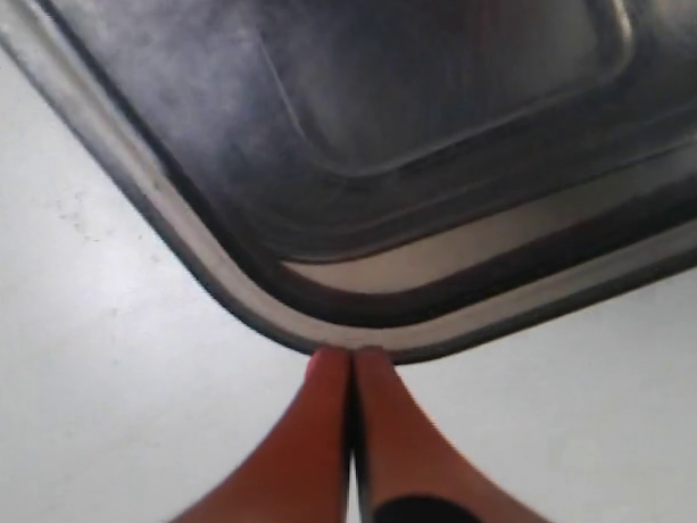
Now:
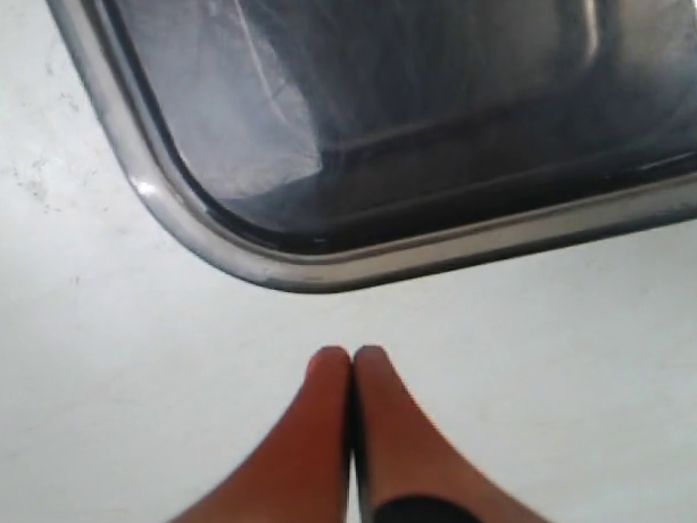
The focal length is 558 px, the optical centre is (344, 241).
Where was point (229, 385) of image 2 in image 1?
[260, 427]
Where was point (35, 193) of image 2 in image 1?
[76, 225]
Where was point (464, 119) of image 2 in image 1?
[493, 124]
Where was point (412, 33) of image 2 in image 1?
[432, 40]
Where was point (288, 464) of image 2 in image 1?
on the gripper
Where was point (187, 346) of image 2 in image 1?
[217, 382]
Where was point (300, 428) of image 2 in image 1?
on the gripper
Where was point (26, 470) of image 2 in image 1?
[59, 521]
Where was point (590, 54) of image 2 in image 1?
[624, 45]
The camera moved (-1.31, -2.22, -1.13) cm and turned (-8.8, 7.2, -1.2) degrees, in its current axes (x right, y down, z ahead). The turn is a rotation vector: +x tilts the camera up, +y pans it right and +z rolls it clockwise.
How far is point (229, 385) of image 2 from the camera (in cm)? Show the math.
Same point in image 1: (260, 427)
Lens distortion: small
Without the rotation = (260, 427) rotated by (8.8, -7.2, 1.2) degrees = (188, 337)
Disparity in y = 337 - 385 = -48 px
Pixels from centre = 337 - 241 = 96 px
Depth = (focal length * move down - pixels from centre * move ahead) / disparity = (558 * (-2.22) - 96 * (-1.13)) / (-48) = (-1238.76 - (-108.48)) / (-48) = -1130.28 / (-48) = 23.5 cm
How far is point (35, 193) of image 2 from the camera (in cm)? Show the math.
Same point in image 1: (76, 225)
Lens distortion: small
Without the rotation = (76, 225) rotated by (8.8, -7.2, 1.2) degrees = (-21, 127)
Disparity in y = 127 - 193 = -66 px
Pixels from centre = 127 - 241 = -114 px
Depth = (focal length * move down - pixels from centre * move ahead) / disparity = (558 * (-2.22) - (-114) * (-1.13)) / (-66) = (-1238.76 - 128.82) / (-66) = -1367.58 / (-66) = 20.7 cm
